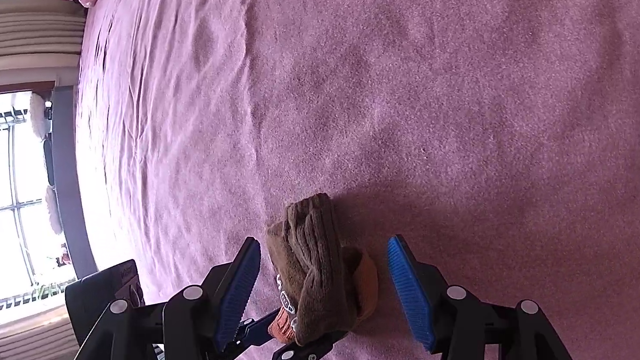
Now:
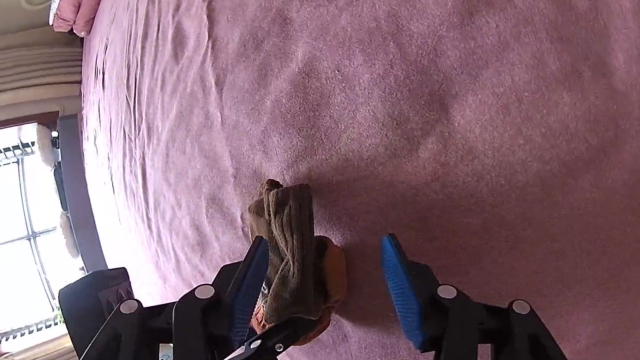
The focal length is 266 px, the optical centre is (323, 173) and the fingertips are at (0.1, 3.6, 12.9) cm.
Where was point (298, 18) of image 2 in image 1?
[377, 65]
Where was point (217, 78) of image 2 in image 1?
[256, 107]
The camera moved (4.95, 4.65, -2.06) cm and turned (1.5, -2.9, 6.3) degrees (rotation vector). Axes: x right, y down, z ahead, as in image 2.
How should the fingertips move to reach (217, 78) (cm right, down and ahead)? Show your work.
Match in image 1: (256, 107)
Lens distortion: too large to triangulate
Estimated depth ~ 21.6 cm
Right of the camera ~ -9.6 cm
Down from the camera ~ -8.6 cm
From the fingertips = (right, down, depth) - fingertips = (-9.6, -8.6, 21.6) - (0.1, 3.6, 12.9) = (-9.7, -12.2, 8.7) cm
Between the fingers? no
